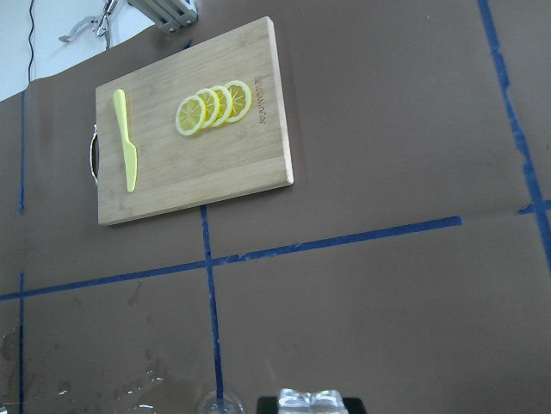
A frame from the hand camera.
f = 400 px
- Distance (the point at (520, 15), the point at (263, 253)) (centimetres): 39.7
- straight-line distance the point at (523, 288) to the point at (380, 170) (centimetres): 18.9
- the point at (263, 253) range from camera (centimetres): 51.7
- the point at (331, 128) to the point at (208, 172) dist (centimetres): 17.9
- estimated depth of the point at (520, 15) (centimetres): 42.9
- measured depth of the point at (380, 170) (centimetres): 46.9
